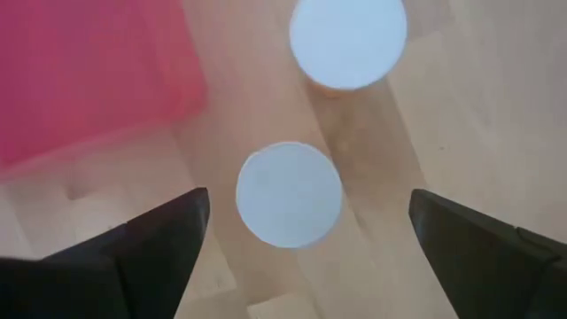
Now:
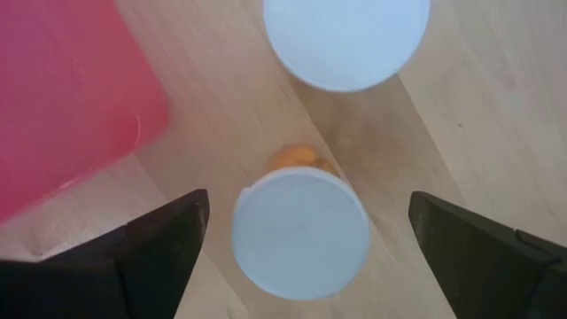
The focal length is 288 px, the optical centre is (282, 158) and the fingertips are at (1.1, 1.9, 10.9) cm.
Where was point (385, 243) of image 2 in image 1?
[365, 239]
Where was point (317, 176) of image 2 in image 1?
[310, 149]
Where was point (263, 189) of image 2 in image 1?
[267, 154]
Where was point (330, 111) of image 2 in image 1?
[335, 120]
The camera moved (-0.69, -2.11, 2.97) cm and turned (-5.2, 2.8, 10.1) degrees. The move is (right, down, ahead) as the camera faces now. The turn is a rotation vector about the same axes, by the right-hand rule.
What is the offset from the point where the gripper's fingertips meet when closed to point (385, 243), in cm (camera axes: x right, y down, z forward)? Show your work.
Same point in image 1: (365, 239)
Lens distortion: small
Without the rotation = (365, 239) rotated by (5.2, -2.8, -10.1) degrees = (359, 197)
Parallax in y = 197 - 243 = -46 px
Pixels from centre = 197 - 158 = 39 px
Depth = (focal length × move down - pixels from centre × move ahead) / parallax = (288 × (-2.11) - 39 × 2.97) / (-46) = (-607.68 - 115.83) / (-46) = -723.51 / (-46) = 15.7 cm
Right of the camera = (x - centre x) × depth / focal length = (385 - 282) × 15.7 / 288 = 5.6 cm
Down from the camera = (y - centre y) × depth / focal length = (243 - 158) × 15.7 / 288 = 4.6 cm
From the fingertips = (right, down, depth) - fingertips = (5.6, 4.6, 15.7) - (1.1, 1.9, 10.9) = (4.5, 2.7, 4.8) cm
Between the fingers? no
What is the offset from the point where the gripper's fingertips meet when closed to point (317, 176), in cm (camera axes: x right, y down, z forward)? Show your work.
Same point in image 1: (310, 149)
Lens distortion: small
Without the rotation = (310, 149) rotated by (5.2, -2.8, -10.1) degrees = (292, 119)
Parallax in y = 119 - 176 = -57 px
Pixels from centre = 119 - 158 = -39 px
Depth = (focal length × move down - pixels from centre × move ahead) / parallax = (288 × (-2.11) - (-39) × 2.97) / (-57) = (-607.68 - (-115.83)) / (-57) = -491.85 / (-57) = 8.6 cm
Right of the camera = (x - centre x) × depth / focal length = (317 - 282) × 8.6 / 288 = 1.0 cm
Down from the camera = (y - centre y) × depth / focal length = (176 - 158) × 8.6 / 288 = 0.5 cm
From the fingertips = (right, down, depth) - fingertips = (1.0, 0.5, 8.6) - (1.1, 1.9, 10.9) = (-0.1, -1.4, -2.3) cm
Between the fingers? no
